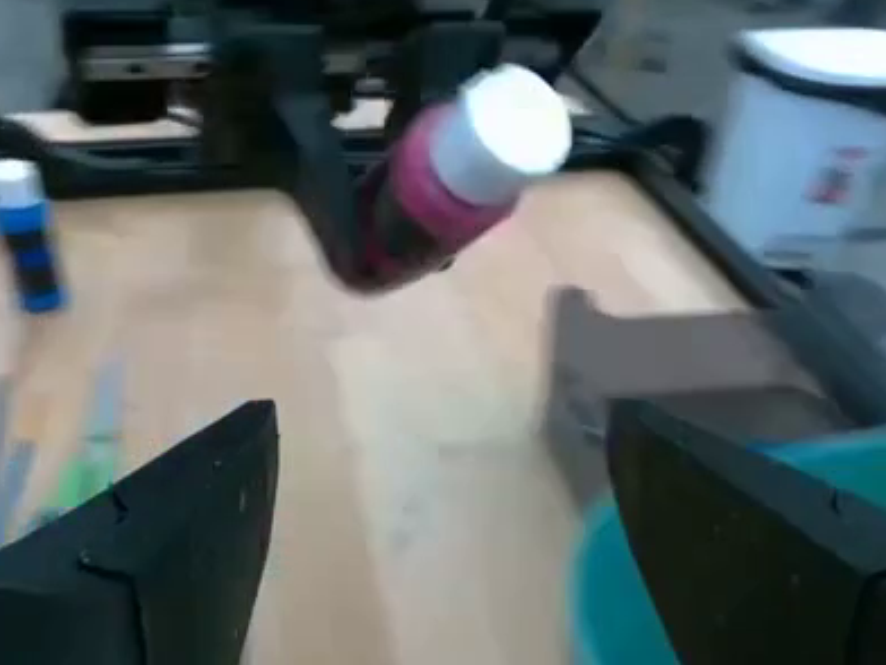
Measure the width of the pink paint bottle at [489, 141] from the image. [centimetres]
Best guess: 3.1 cm.
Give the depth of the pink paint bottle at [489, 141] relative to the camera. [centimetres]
It's 15.7 cm away.
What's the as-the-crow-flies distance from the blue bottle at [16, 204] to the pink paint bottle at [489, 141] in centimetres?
It's about 37.5 cm.
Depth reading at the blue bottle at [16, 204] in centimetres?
About 44.3 cm from the camera.
